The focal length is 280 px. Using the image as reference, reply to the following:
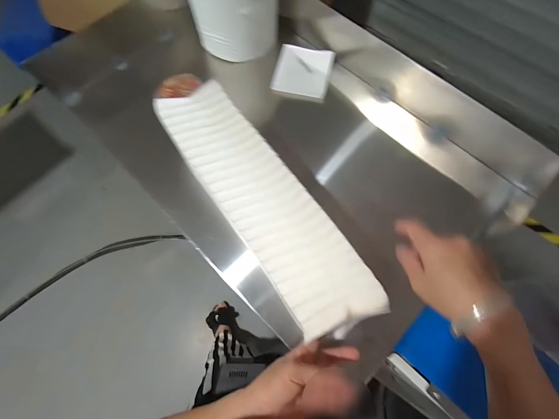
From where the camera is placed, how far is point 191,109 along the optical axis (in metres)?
0.463

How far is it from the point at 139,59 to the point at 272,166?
0.502 m

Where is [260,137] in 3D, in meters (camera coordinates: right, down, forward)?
(-0.030, -0.112, 0.437)

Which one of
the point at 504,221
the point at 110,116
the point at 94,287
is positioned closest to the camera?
the point at 504,221

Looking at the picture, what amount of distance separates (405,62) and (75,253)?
2174 mm

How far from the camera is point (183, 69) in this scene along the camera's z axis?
748 millimetres

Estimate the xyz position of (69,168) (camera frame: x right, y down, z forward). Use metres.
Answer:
(-1.307, -0.252, 1.780)

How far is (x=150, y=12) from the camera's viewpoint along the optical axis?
634 mm

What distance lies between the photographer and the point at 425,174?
1.885 ft

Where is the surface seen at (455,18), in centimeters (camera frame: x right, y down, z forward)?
(111.7, -120.5, 174.0)

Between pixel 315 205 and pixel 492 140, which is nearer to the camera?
pixel 315 205

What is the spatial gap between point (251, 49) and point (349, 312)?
22.35 inches

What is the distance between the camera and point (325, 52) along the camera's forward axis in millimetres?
621

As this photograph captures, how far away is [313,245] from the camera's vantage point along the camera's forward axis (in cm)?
38.0

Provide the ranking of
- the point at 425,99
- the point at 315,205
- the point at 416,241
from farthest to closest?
1. the point at 425,99
2. the point at 315,205
3. the point at 416,241

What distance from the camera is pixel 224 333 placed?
1.137 m

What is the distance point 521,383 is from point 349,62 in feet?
2.049

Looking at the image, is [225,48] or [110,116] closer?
[225,48]

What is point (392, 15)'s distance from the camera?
5.451 feet

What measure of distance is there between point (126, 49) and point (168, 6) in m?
0.141

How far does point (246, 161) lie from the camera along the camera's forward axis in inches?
16.59

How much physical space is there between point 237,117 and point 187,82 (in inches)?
5.41
